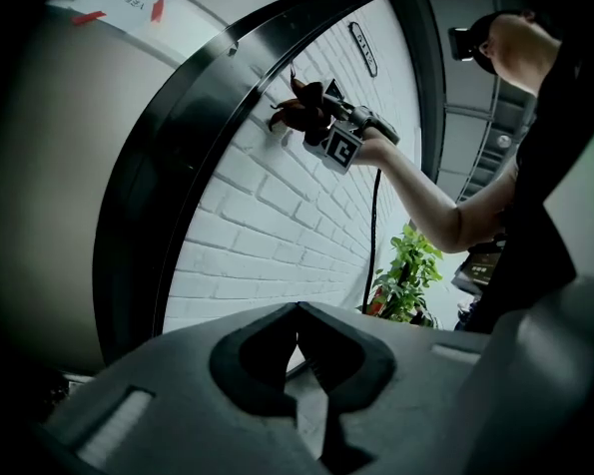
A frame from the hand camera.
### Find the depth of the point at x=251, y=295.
39.6 cm.

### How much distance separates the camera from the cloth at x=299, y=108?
22.8 cm.

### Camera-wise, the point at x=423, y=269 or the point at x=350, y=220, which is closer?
The point at x=350, y=220.

